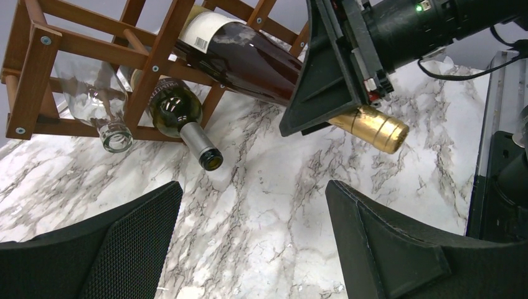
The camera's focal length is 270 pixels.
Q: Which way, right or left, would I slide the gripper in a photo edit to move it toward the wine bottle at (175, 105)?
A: left
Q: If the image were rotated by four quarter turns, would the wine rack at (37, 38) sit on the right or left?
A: left
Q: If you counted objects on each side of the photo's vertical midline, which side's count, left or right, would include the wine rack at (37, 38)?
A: left
